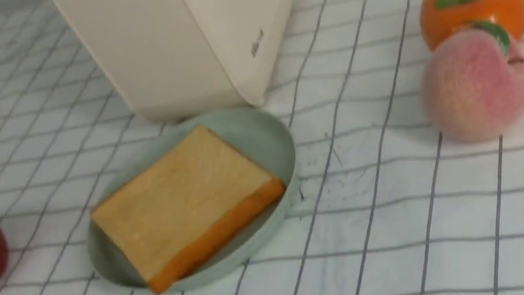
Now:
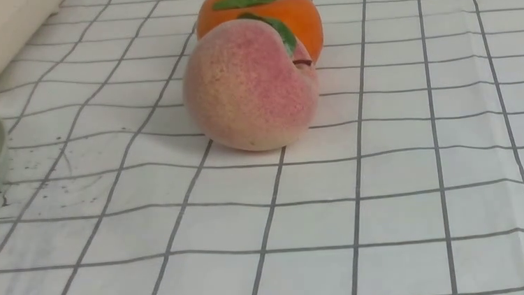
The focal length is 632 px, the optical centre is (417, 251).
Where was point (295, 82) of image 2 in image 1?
[512, 85]
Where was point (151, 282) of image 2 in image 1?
[420, 265]
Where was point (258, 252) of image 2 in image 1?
[493, 239]
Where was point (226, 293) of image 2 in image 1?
[474, 276]
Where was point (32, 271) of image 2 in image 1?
[335, 257]
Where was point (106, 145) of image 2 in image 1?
[362, 141]
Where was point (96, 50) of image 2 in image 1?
[332, 39]
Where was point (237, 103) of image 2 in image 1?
[466, 114]
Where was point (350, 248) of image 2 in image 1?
out of view
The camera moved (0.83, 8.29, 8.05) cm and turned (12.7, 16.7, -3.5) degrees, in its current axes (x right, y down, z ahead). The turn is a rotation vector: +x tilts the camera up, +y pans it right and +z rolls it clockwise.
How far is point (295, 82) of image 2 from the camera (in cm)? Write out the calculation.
Same point in image 1: (512, 85)
Lens distortion: small
Without the rotation = (512, 85) rotated by (-12.7, -16.7, 3.5) degrees = (331, 230)
Parallax in y = 230 − 82 = 148 px
Pixels from centre = 230 − 251 = -21 px
Depth = (focal length × move down − pixels from centre × move ahead) / parallax = (632 × 8.29 − (-21) × 8.05) / 148 = (5239.28 − (-169.05)) / 148 = 5408.33 / 148 = 36.5 cm
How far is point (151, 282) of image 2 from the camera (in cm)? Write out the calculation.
Same point in image 1: (420, 265)
Lens distortion: small
Without the rotation = (420, 265) rotated by (-12.7, -16.7, 3.5) degrees = (222, 407)
Parallax in y = 407 − 282 = 125 px
Pixels from centre = 407 − 251 = 156 px
Depth = (focal length × move down − pixels from centre × move ahead) / parallax = (632 × 8.29 − 156 × 8.05) / 125 = (5239.28 − 1255.8) / 125 = 3983.48 / 125 = 31.9 cm
